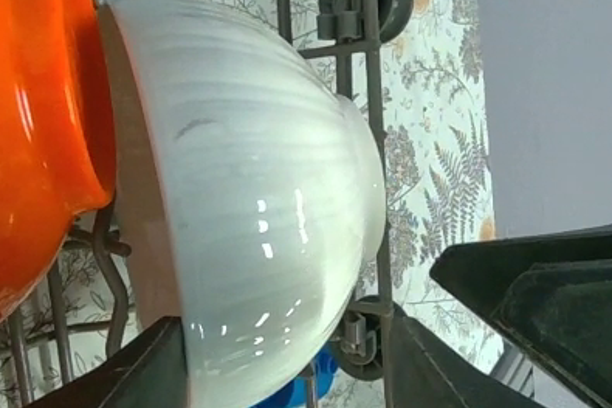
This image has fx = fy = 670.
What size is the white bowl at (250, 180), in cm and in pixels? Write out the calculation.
Physical span ≈ 9.3 cm
Edges: (235, 13), (265, 395)
Apparent span = √((265 − 235)² + (395 − 13)²) = 383 px
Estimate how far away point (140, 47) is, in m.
0.137
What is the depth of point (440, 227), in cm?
49.9
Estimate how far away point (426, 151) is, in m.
0.471
